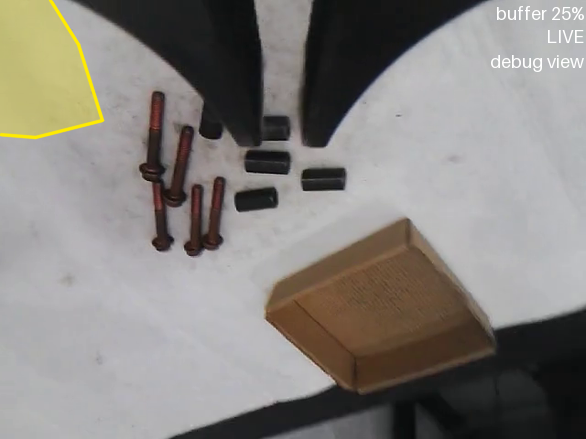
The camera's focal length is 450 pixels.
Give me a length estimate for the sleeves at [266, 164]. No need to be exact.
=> 4 centimetres
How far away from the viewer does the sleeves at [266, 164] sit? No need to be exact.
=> 35 centimetres
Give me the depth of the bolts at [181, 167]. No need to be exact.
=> 37 centimetres
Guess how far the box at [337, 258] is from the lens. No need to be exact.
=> 40 centimetres
